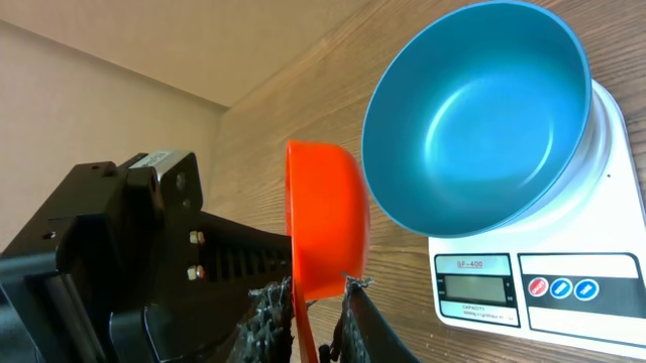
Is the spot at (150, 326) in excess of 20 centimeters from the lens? nope
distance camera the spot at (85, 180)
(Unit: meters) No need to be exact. 0.11 meters
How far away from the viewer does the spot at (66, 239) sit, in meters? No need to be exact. 0.08 meters
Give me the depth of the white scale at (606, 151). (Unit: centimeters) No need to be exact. 21 centimeters
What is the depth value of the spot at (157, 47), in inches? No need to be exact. 26 inches
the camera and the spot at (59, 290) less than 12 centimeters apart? yep
